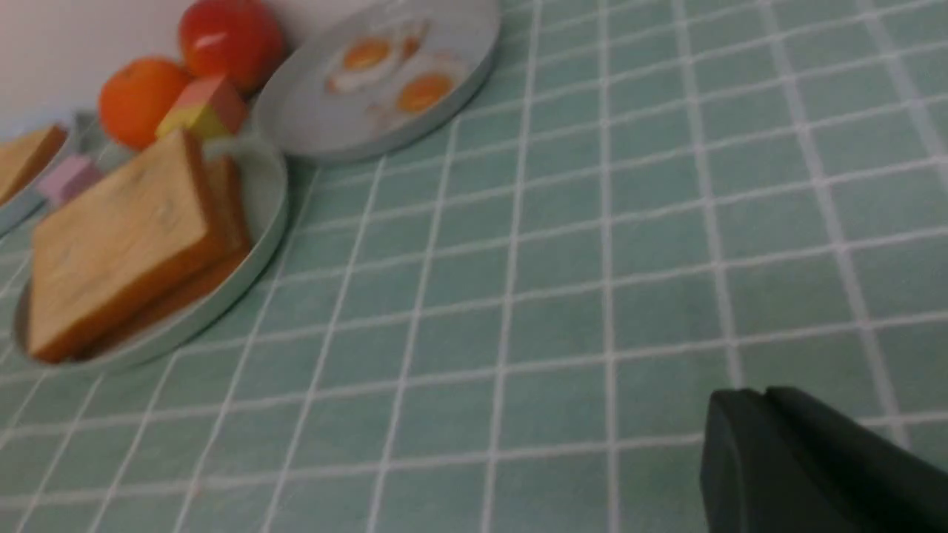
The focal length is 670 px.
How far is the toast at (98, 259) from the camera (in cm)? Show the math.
True span ≈ 12.4 cm
Opposite edges: (30, 304), (209, 187)
Span in pixels = √((209 − 30)² + (304 − 187)²) = 214 px
Depth = focal length × true span / span in pixels = 670 × 12.4 / 214 = 38.8 cm
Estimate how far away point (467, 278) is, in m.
0.343
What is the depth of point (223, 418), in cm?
33.5
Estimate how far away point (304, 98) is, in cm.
52.2
